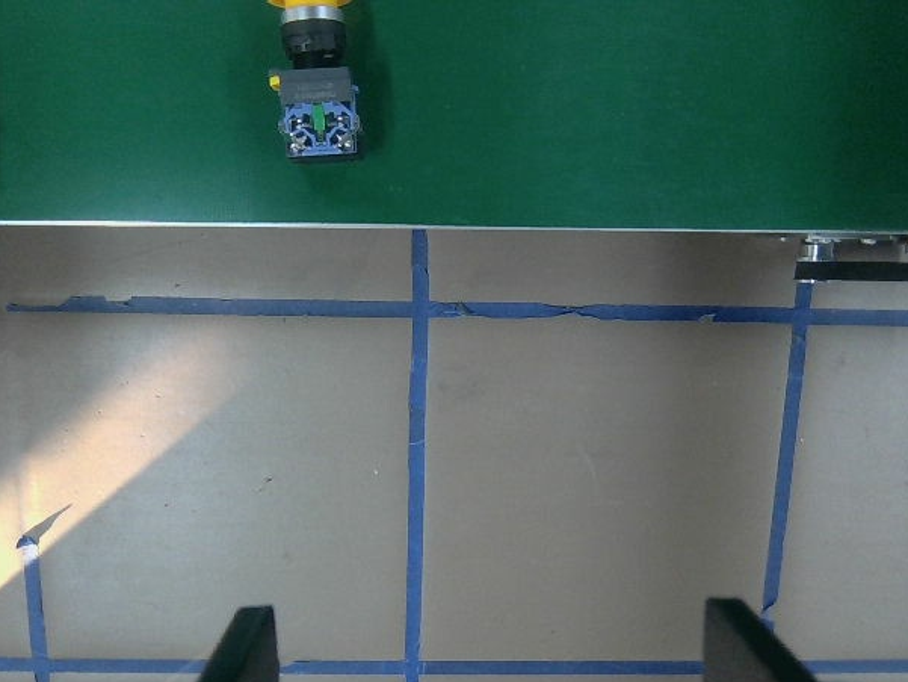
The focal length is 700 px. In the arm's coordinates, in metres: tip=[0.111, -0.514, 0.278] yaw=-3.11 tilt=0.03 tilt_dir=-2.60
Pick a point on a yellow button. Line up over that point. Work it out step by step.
Yellow button: at (318, 114)
Spot straight below the gripper: (443, 412)
Offset right in the picture ≈ -0.057 m
Offset up in the picture ≈ 0.155 m
Picture right, in the arm's axes = (cos(yaw), sin(yaw)) = (cos(-3.11), sin(-3.11)) = (-1.000, -0.032)
Picture up, in the arm's axes = (-sin(yaw), cos(yaw)) = (0.032, -1.000)
Move = offset right * picture right + offset up * picture up = -0.057 * (-1.000, -0.032) + 0.155 * (0.032, -1.000) = (0.062, -0.153) m
Target = tip + move = (0.111, -0.514) + (0.062, -0.153) = (0.173, -0.667) m
Length of the move = sqrt(0.062^2 + (-0.153)^2) = 0.165 m
Lined up before the move (within 0.02 m)? 0.165 >= 0.02, so no
